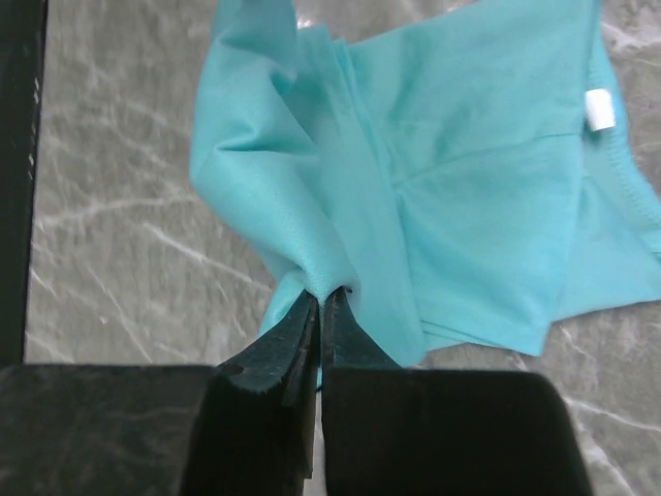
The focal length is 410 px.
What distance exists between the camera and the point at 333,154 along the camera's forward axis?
0.888 feet

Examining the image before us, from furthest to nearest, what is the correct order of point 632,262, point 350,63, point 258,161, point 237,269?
point 237,269 → point 350,63 → point 632,262 → point 258,161

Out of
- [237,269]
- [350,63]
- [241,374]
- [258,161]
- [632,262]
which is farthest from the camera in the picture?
[237,269]

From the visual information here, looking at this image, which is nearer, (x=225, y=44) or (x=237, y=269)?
(x=225, y=44)

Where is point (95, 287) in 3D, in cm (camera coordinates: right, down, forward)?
(-19.5, 3.4, 32.3)

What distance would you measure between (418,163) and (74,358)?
308 mm

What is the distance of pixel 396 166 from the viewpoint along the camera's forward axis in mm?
274

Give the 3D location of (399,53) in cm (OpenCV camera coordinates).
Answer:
(4.1, -13.1, 27.5)

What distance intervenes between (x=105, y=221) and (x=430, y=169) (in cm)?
25.4

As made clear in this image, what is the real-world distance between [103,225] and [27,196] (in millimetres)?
77

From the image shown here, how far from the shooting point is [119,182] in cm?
32.1

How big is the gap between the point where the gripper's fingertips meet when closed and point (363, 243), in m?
0.113

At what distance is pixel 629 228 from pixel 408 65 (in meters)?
0.175

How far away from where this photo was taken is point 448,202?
0.873ft

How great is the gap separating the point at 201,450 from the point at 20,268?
0.396 metres

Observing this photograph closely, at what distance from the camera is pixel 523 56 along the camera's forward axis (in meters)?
0.258

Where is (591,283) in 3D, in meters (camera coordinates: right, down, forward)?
(0.156, 0.023, 0.248)

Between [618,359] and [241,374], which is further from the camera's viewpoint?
[618,359]

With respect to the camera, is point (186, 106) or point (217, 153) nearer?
point (217, 153)

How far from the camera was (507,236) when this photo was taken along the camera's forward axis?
25.4 cm

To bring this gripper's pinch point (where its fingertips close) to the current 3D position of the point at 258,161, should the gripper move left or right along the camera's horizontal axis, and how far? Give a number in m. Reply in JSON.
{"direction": "left", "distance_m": 0.023}

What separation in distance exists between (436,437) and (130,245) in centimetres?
33.5

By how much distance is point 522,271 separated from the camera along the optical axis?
24.9 centimetres

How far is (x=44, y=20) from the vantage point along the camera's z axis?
1.109 ft

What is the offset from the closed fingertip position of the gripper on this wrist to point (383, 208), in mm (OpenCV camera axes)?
(35, -43, 118)

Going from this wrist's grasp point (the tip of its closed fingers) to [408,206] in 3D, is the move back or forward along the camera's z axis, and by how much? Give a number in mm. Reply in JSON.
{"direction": "forward", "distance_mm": 121}

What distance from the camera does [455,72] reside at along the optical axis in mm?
268
